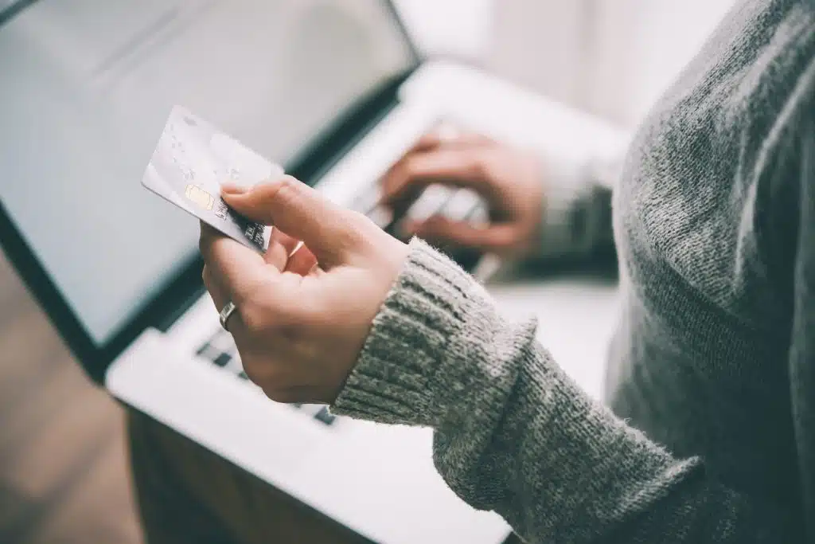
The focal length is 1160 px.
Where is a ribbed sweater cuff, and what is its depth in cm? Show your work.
Pixel: (410, 342)
Edge pixels: (376, 419), (447, 260)
Size in pixels = √((447 - 376)² + (419 - 260)²) = 174 px
True size ≈ 8.3 cm
Distance from the camera = focal length · true size / size in pixels = 1160 · 8.3 / 174 = 55.3 cm
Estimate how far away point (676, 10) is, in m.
0.858
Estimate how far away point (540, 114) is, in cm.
83.7
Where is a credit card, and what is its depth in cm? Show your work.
Pixel: (205, 173)
Edge pixels: (165, 126), (267, 246)
Size in pixels = √((267 - 165)² + (246 - 126)²) = 157 px
True size ≈ 7.9 cm
Distance from the camera = focal length · true size / size in pixels = 1160 · 7.9 / 157 = 58.4 cm
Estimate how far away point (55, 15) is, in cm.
61.5
